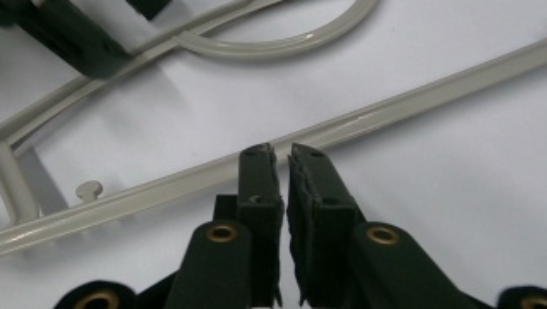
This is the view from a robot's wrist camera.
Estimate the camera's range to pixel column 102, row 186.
6.3 inches
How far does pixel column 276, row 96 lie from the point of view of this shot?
6.8 inches
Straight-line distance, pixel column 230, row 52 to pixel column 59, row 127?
3.7 inches
